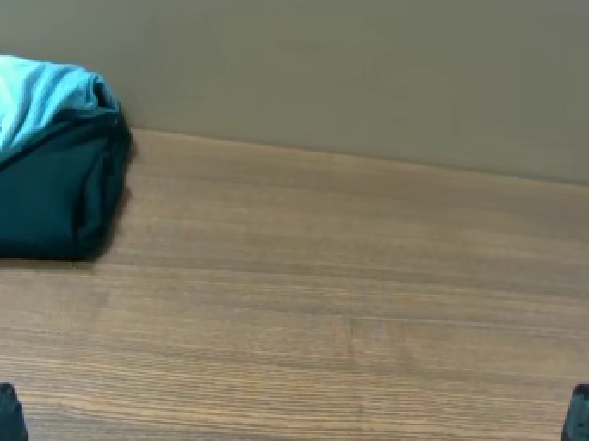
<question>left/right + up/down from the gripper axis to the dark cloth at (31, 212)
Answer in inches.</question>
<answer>7.2 left; 3.7 down</answer>
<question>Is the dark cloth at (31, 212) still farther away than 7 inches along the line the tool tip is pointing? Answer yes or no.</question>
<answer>Yes.</answer>
